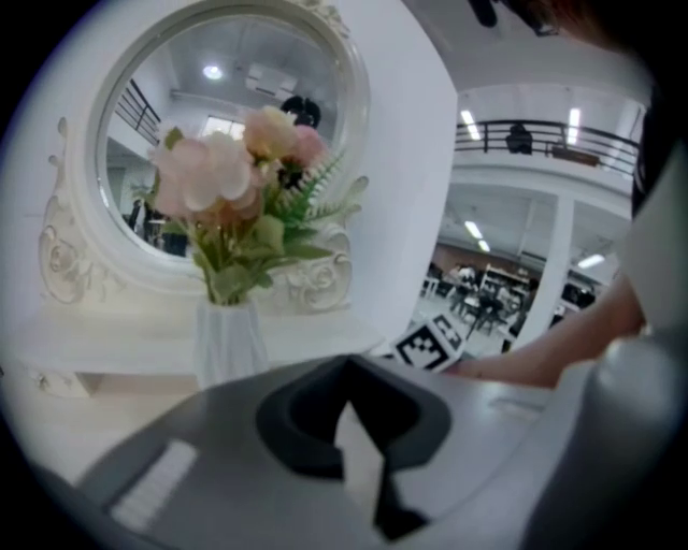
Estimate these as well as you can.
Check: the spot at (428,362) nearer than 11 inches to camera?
Yes.
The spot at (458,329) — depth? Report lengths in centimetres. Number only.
20.5
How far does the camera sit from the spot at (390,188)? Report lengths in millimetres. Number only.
417
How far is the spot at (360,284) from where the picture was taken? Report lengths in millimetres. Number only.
461
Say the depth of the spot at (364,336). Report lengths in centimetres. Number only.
32.5
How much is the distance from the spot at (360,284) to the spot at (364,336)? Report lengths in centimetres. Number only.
17.1
